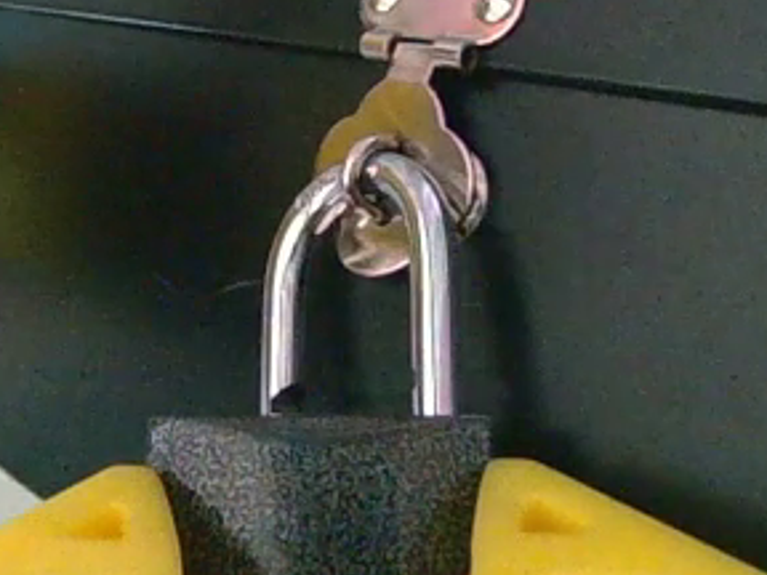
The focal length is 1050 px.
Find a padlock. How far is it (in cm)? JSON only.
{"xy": [326, 523], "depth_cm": 7.7}
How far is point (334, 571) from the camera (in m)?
0.077
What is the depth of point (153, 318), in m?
0.156
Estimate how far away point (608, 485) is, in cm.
9.3
